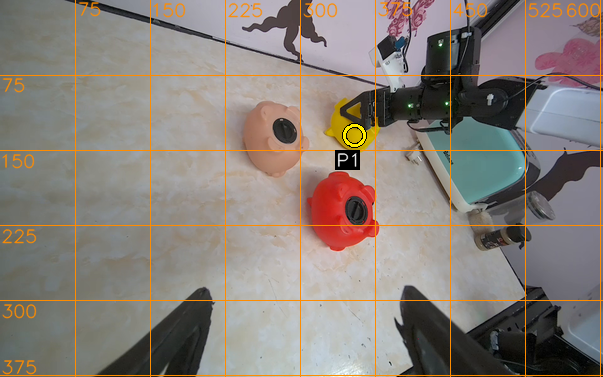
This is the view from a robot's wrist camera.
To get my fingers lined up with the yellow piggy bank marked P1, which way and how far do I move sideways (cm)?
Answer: 11.4 right
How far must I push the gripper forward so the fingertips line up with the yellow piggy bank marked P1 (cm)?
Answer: 40.5
